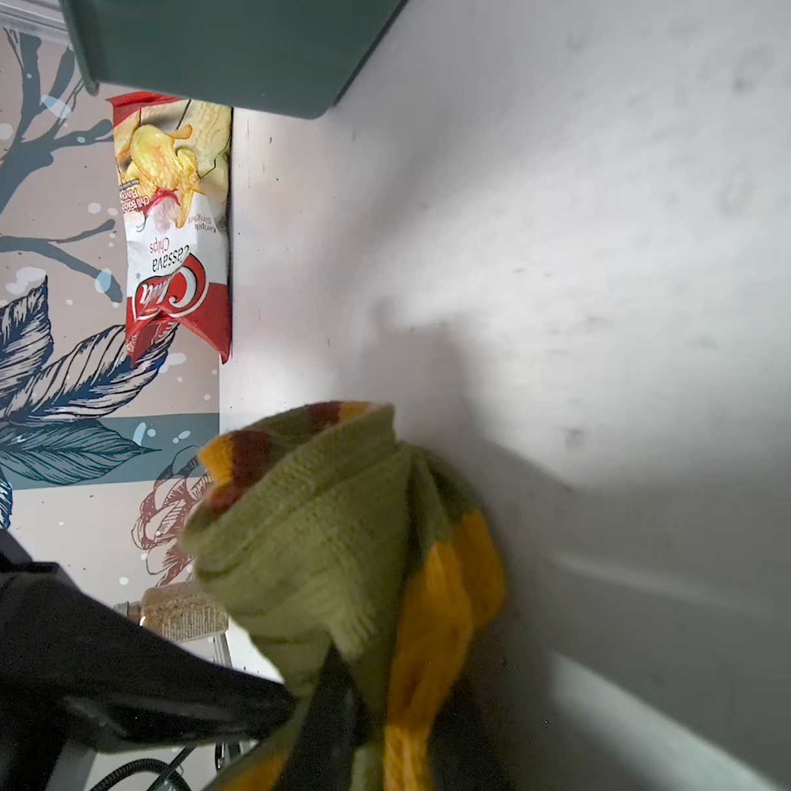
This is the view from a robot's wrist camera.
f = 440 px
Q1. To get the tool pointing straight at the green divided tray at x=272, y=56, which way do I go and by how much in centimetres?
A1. left 3.4, up 11.2

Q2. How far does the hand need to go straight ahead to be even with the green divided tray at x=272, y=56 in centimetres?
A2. 10.3

